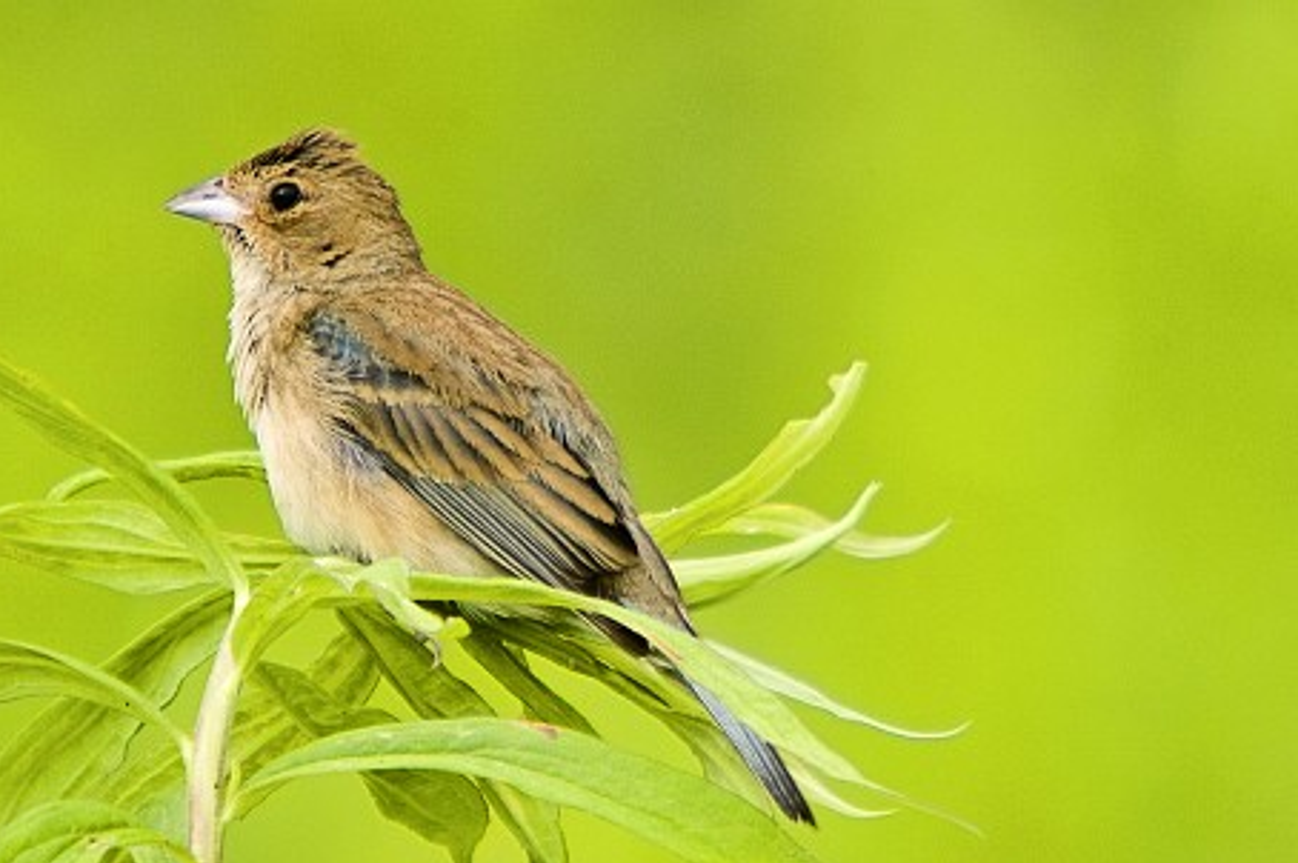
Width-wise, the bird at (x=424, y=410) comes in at 0.05m.
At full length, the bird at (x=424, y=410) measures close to 0.14m.
